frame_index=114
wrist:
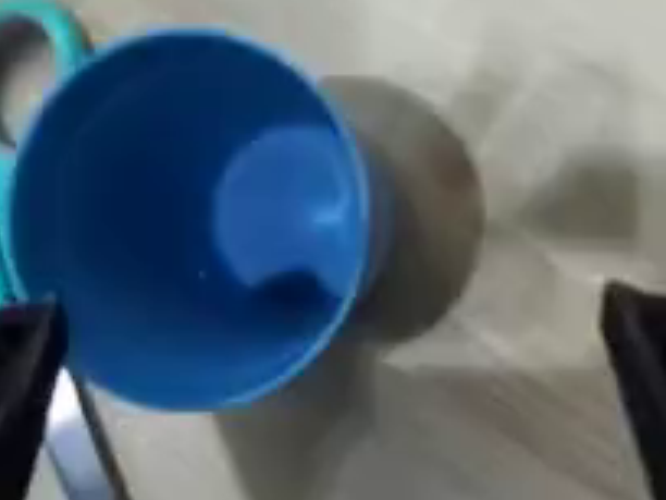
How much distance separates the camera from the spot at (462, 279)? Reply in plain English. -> Maybe 12.9 inches.
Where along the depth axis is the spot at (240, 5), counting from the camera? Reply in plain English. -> Approximately 13.3 inches.
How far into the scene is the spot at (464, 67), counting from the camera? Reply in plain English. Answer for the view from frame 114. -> The depth is 12.8 inches.
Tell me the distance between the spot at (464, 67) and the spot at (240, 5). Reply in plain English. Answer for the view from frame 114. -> About 2.6 inches apart.
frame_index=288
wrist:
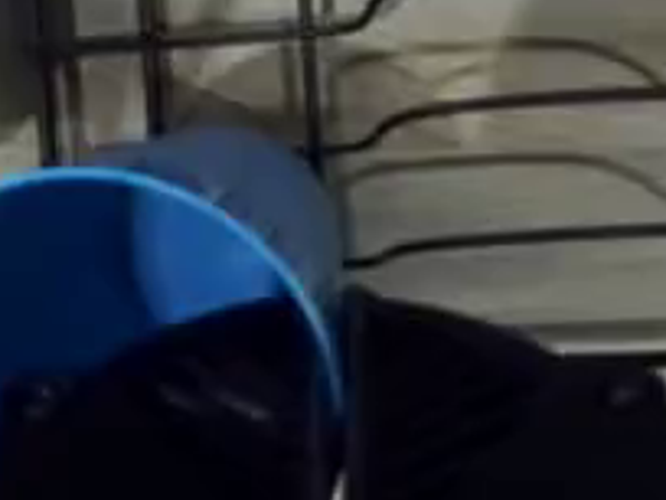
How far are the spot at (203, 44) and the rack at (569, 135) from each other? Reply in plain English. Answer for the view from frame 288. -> It's about 3.6 inches.
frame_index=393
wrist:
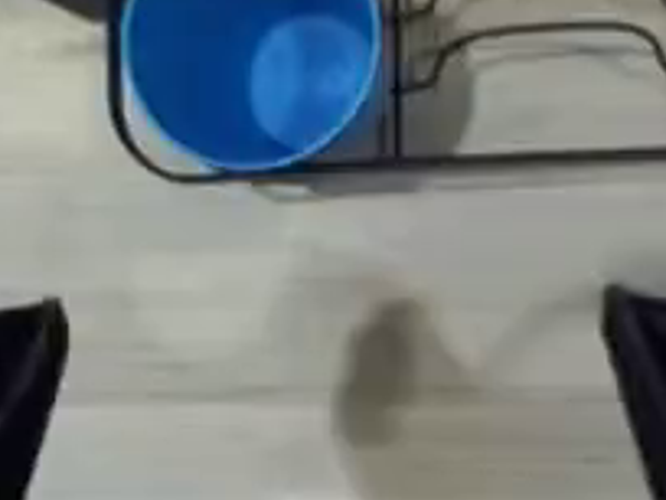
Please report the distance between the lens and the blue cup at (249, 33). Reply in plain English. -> It's roughly 16.8 inches from the lens.
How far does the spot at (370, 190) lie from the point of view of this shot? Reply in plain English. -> Approximately 18.0 inches.
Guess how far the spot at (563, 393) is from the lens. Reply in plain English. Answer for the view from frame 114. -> It's roughly 12.7 inches from the lens.
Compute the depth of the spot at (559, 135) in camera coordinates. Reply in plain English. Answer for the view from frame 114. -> 12.6 inches, roughly.
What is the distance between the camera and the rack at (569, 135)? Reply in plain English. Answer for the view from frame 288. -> Around 11.5 inches.
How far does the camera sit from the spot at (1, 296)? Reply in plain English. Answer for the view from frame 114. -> The depth is 13.4 inches.
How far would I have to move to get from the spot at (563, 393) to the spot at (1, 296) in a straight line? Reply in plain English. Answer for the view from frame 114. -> approx 6.3 inches
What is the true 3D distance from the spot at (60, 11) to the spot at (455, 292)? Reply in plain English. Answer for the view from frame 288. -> Somewhere around 4.8 inches.
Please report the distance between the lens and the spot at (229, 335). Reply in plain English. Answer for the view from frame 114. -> 12.2 inches from the camera.
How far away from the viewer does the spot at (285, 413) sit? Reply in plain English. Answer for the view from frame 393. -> 17.8 inches.
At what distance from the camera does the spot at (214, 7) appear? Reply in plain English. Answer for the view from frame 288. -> I'd say 11.5 inches.
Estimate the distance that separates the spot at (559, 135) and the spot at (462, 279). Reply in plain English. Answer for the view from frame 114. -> Around 1.8 inches, point to point.
